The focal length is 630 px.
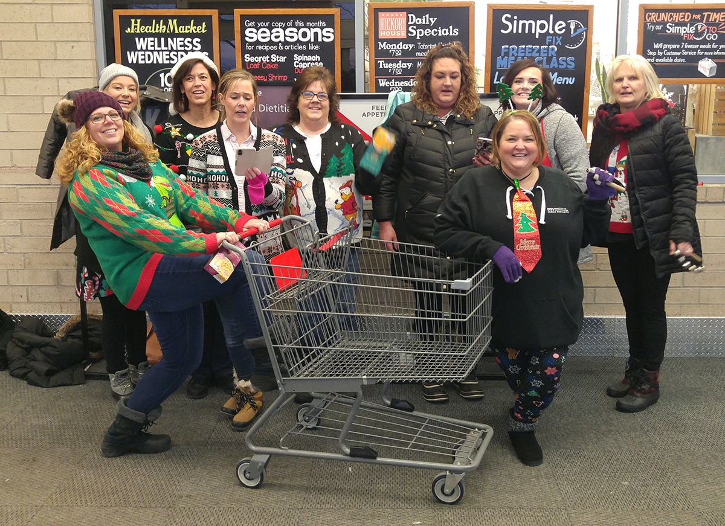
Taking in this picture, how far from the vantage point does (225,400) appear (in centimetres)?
368

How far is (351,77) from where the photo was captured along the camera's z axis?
419cm

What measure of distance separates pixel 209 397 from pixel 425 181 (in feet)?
5.83

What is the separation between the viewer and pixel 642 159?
321 cm

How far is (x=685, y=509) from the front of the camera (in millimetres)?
2561

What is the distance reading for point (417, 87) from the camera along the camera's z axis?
347cm

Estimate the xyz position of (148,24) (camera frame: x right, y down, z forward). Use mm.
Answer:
(-1398, -1562, 4129)

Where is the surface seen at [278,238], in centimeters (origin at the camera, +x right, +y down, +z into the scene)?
(-37, -11, 277)

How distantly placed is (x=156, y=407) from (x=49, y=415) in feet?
2.81

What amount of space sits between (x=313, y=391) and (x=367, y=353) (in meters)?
0.31

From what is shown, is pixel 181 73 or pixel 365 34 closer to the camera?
pixel 181 73

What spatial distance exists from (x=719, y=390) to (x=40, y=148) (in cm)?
435

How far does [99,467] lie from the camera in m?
2.94

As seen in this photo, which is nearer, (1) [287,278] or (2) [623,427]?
(1) [287,278]

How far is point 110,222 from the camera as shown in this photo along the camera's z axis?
8.51ft

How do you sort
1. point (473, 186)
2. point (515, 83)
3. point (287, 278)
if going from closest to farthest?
point (287, 278) → point (473, 186) → point (515, 83)

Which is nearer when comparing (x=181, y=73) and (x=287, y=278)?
(x=287, y=278)

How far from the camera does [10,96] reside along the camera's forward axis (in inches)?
164

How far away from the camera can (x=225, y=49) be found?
418 centimetres

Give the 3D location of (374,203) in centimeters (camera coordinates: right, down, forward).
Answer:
(7, -33, 352)

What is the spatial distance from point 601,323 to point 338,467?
228 cm

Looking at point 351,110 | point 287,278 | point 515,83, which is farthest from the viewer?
point 351,110

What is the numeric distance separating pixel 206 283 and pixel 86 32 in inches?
92.0
